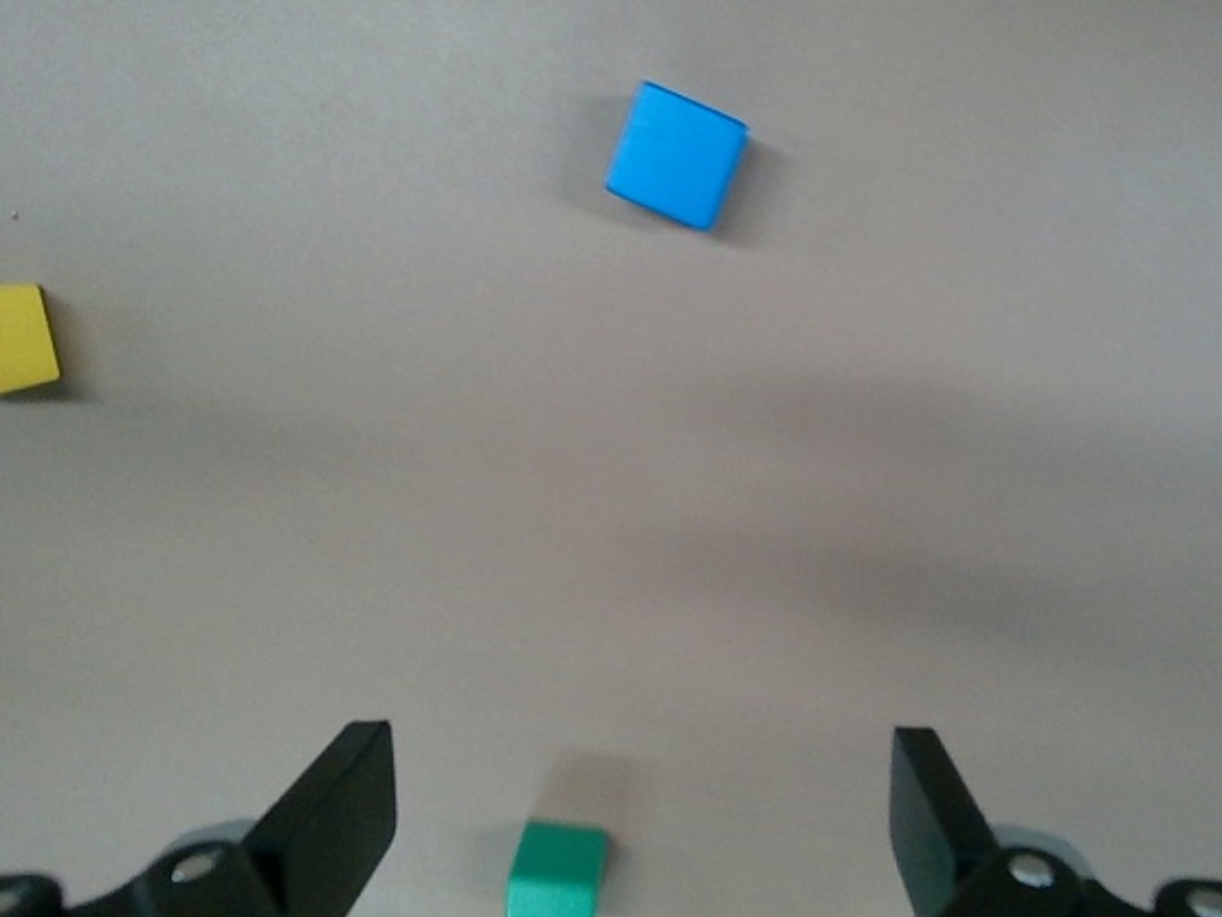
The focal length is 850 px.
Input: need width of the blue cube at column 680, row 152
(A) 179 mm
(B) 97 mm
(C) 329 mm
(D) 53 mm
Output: D
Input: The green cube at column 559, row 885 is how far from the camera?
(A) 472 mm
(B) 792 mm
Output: A
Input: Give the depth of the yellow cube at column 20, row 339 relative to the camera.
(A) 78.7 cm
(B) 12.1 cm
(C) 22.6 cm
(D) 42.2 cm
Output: D
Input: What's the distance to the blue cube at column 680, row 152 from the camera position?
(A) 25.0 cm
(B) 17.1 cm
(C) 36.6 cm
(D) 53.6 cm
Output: C
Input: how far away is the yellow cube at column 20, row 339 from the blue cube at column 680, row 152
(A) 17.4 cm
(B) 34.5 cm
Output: B
